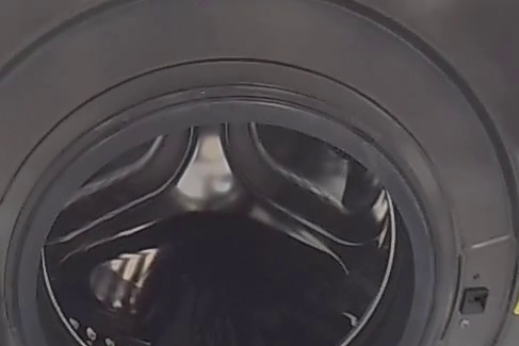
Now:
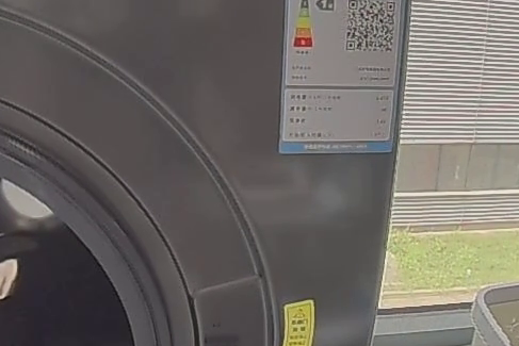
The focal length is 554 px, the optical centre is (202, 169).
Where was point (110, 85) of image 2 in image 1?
[441, 78]
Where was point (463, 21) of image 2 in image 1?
out of view
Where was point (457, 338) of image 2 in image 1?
out of view
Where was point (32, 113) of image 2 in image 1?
[374, 97]
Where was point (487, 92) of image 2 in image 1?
out of view
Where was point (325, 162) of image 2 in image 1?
out of view
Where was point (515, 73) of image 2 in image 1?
out of view
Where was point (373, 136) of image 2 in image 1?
out of view
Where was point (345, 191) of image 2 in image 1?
out of view
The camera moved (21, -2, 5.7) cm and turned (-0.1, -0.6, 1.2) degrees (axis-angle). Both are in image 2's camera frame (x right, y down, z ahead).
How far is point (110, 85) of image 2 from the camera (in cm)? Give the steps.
In image 1: (441, 78)
Lens distortion: too large to triangulate
Depth ≈ 29.0 cm
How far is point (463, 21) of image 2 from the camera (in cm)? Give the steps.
In image 1: out of view, so can't triangulate
Depth ≈ 91.2 cm
